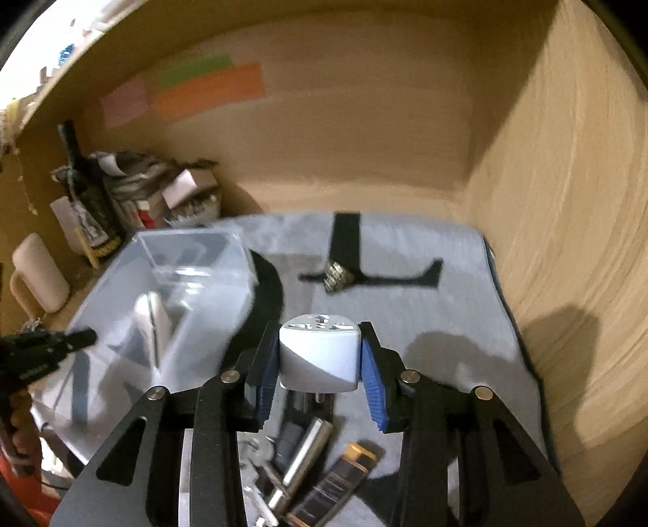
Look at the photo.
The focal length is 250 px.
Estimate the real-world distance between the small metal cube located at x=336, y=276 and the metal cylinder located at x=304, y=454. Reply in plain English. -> Between the small metal cube located at x=336, y=276 and the metal cylinder located at x=304, y=454, the distance is 17.7 cm.
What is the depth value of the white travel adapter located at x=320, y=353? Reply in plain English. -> In this image, the depth of the white travel adapter located at x=320, y=353 is roughly 10.2 cm.
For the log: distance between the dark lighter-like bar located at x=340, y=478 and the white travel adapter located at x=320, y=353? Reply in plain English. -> The Euclidean distance from the dark lighter-like bar located at x=340, y=478 to the white travel adapter located at x=320, y=353 measures 10.9 cm.
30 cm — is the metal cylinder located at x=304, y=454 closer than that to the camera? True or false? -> True
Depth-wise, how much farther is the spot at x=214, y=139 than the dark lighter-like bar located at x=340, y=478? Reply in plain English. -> Relative to the camera, the spot at x=214, y=139 is deeper than the dark lighter-like bar located at x=340, y=478 by 23.8 cm.
